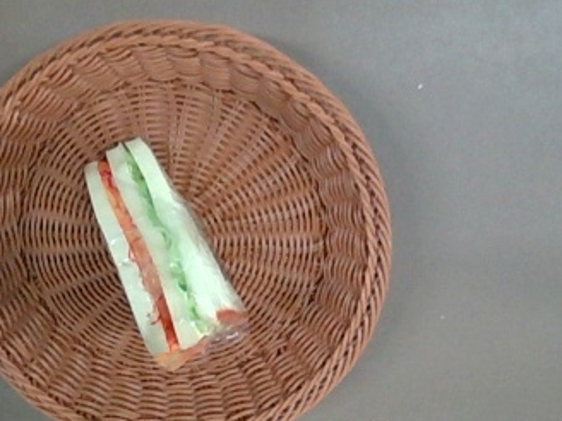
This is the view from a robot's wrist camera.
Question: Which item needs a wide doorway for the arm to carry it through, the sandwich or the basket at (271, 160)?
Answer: the basket

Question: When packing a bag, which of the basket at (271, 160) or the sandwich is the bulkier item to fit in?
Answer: the basket

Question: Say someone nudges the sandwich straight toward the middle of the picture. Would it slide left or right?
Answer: right

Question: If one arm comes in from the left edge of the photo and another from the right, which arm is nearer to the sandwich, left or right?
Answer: left

